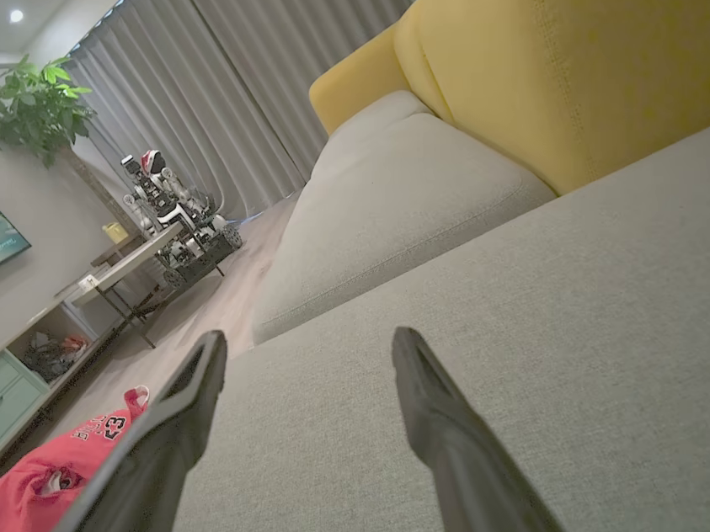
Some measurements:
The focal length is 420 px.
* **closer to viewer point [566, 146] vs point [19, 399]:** point [566, 146]
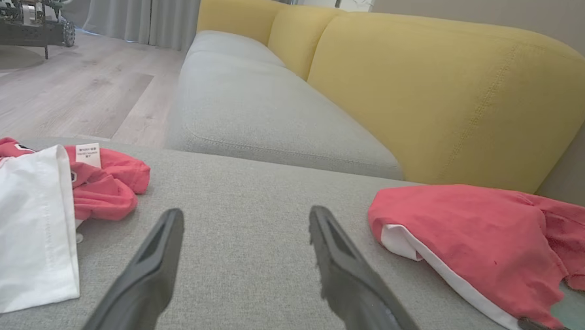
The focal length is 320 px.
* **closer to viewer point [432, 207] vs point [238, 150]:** point [432, 207]
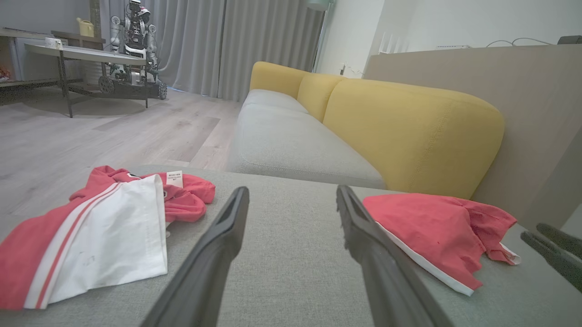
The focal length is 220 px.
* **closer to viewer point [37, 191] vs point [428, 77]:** point [37, 191]
